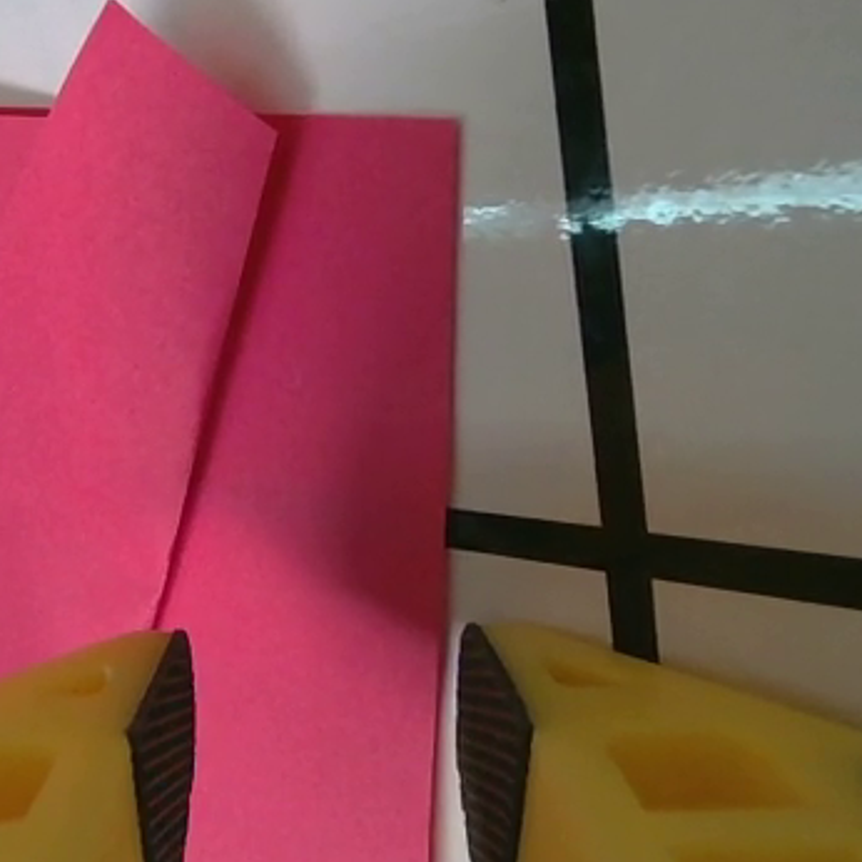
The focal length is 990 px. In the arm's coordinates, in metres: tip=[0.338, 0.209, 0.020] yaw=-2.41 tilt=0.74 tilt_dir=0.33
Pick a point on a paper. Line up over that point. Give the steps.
Paper: at (310, 554)
Spot straight below the gripper: (384, 638)
Gap right in the picture ≈ -0.010 m
Gap up in the picture ≈ 0.007 m
Picture right, in the arm's axes = (cos(yaw), sin(yaw)) = (cos(-2.41), sin(-2.41)) = (-0.744, -0.668)
Picture up, in the arm's axes = (-sin(yaw), cos(yaw)) = (0.668, -0.744)
Move = gap right · picture right + gap up · picture up = -0.010 · (-0.744, -0.668) + 0.007 · (0.668, -0.744) = (0.012, 0.001) m
Goal = tip + move = (0.338, 0.209) + (0.012, 0.001) = (0.350, 0.210) m
Distance to move = √(0.012² + 0.001²) = 0.012 m
Already lined up (within 0.02 m)? 0.012 < 0.02, so yes
